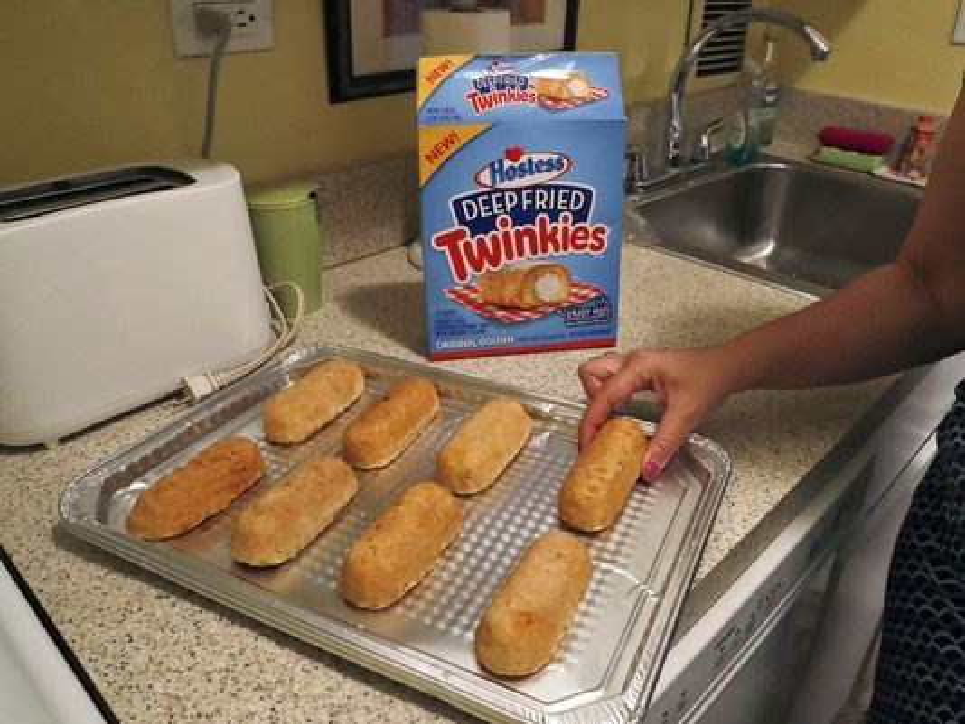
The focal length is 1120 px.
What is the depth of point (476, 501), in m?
0.817
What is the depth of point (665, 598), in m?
0.739
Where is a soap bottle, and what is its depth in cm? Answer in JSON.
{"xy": [765, 87], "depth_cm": 152.5}
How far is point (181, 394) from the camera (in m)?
0.910
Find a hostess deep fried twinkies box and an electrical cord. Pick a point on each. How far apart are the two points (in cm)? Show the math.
Hostess deep fried twinkies box: pixel (519, 201), depth ≈ 92.9 cm
Electrical cord: pixel (223, 35), depth ≈ 96.2 cm
Difference across the image ≈ 29.2 cm
Depth difference = 96.2 - 92.9 = 3.3 cm
Straight-line distance = sqrt(difference across the image^2 + depth difference^2) = sqrt(29.2^2 + 3.3^2) = 29.4 cm
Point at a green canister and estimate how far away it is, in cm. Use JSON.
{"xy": [288, 239], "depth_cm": 100.0}
